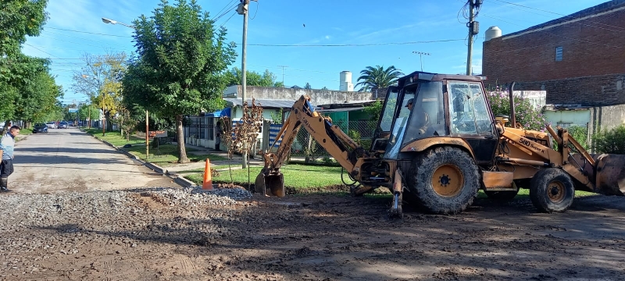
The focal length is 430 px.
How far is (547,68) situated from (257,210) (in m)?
27.9

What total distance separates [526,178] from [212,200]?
20.7 feet

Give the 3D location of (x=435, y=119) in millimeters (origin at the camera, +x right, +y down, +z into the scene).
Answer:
(2263, -381, 7867)

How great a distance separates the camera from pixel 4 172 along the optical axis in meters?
11.0

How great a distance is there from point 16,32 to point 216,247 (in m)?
13.7

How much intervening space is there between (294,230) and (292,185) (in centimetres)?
490

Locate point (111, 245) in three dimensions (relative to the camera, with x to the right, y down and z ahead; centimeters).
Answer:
(-268, 140, 569)

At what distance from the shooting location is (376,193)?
34.8ft

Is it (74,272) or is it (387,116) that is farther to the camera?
(387,116)

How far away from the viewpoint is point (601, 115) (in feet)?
61.9

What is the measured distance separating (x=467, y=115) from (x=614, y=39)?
75.4 ft

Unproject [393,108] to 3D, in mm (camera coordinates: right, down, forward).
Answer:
(1695, -663, 8969)

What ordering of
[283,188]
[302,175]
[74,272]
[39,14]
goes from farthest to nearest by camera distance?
[39,14], [302,175], [283,188], [74,272]

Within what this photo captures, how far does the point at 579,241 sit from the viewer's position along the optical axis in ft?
20.4

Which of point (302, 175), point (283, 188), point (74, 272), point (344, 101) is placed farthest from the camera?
point (344, 101)

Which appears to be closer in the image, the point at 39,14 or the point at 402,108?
the point at 402,108

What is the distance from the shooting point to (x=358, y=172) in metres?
8.37

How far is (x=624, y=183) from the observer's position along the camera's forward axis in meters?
8.05

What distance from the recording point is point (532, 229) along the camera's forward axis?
6922 millimetres

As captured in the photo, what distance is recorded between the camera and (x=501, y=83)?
3216cm

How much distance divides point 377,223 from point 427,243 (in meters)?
1.30

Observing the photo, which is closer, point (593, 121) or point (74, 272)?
point (74, 272)

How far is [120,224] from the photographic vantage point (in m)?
6.88
